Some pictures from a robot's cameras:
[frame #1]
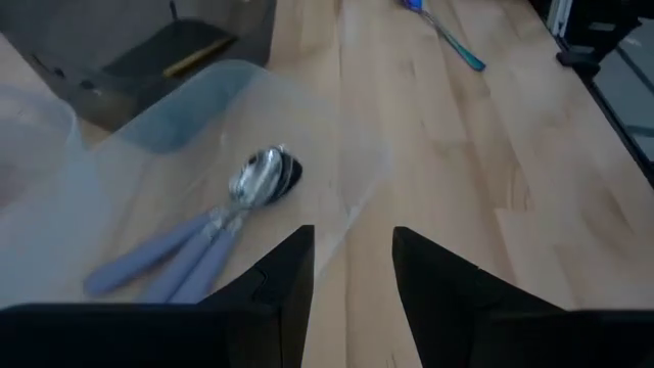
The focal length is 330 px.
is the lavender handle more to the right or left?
Left
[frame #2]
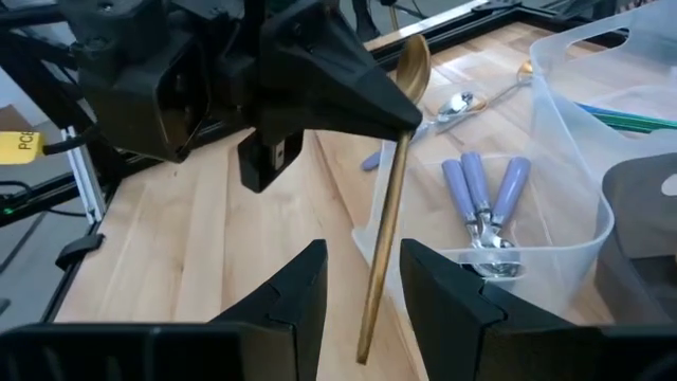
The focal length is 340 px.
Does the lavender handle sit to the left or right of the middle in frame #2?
Right
